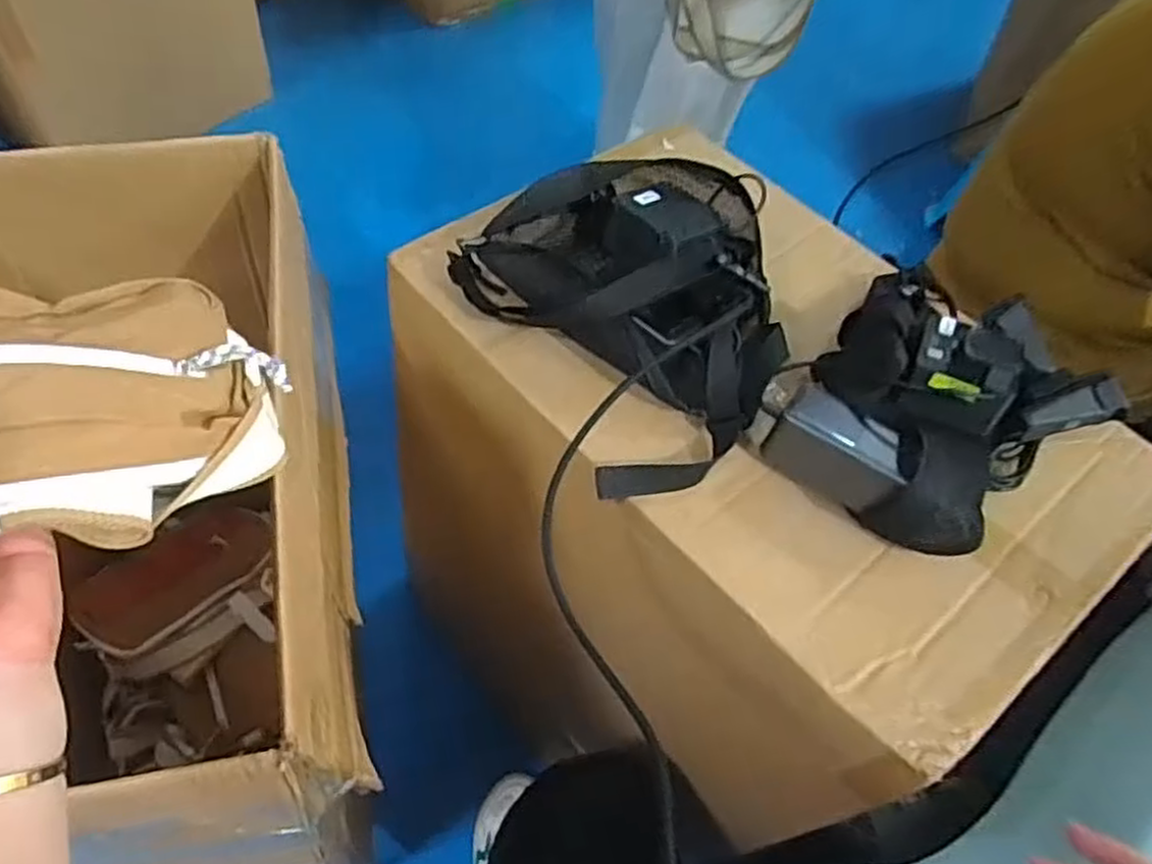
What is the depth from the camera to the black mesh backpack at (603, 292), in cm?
64.6
